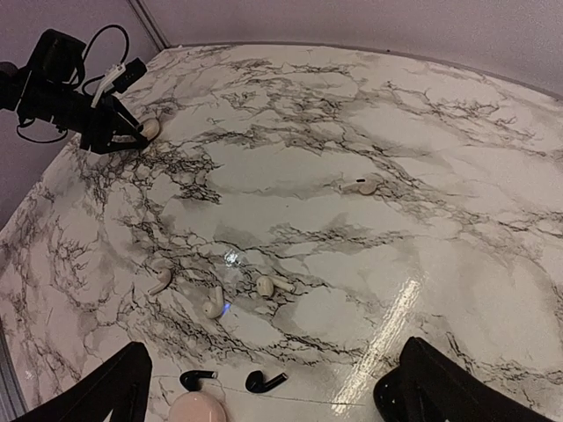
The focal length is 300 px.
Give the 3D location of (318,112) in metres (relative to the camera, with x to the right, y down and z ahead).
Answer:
(0.055, -0.120, 0.359)

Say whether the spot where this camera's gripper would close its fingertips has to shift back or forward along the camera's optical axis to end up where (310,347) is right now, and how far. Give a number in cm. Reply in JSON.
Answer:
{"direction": "forward", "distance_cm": 12.1}

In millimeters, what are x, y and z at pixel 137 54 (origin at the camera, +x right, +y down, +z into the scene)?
(-390, -444, 732)

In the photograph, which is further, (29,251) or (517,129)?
(29,251)

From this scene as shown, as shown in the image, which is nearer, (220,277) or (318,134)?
(220,277)

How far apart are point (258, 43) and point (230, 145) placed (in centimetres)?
30.4

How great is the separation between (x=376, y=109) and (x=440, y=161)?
4.17 inches

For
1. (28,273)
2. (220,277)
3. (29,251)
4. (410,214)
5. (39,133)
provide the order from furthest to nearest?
(39,133)
(29,251)
(28,273)
(220,277)
(410,214)

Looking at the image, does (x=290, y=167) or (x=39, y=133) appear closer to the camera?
(x=290, y=167)

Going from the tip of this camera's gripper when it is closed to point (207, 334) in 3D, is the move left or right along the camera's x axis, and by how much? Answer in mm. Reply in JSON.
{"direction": "left", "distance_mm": 60}

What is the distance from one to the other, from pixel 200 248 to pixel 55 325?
24.0 cm

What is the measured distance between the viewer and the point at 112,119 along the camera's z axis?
0.38 metres

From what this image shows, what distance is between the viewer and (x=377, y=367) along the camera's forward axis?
7.49 inches

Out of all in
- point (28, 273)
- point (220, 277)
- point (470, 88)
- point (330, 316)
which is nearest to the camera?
point (330, 316)

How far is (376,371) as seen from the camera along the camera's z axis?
0.620 ft

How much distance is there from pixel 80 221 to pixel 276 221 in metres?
0.33

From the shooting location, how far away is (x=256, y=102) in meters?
0.41

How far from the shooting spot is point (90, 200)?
0.43m

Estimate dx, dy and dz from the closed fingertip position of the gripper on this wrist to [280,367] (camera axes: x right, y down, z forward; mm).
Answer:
(4, 70, 119)

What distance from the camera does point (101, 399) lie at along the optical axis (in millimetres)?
61

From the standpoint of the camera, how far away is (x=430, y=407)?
76 mm

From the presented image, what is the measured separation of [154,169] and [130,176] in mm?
47

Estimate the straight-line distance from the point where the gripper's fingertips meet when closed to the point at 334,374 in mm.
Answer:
133

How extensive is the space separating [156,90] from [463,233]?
59.5 centimetres

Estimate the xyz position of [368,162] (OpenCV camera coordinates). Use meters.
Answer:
(0.095, -0.047, 0.294)

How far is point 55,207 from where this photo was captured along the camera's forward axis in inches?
18.21

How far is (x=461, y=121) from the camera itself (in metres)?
0.28
